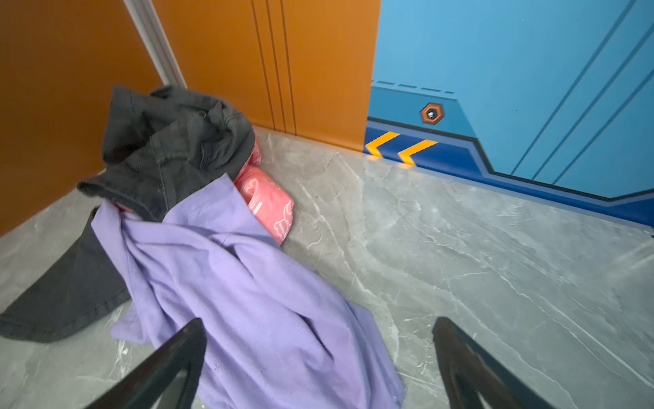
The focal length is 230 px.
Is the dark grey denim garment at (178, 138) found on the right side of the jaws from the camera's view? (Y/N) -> N
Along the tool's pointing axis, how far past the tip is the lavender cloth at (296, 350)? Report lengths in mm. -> About 110 millimeters along the axis.
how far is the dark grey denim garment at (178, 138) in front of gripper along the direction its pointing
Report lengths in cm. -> Around 31.6 centimeters to go.
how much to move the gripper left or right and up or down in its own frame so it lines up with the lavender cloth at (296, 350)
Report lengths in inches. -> It's 1.0 inches to the left and 7.6 inches down.
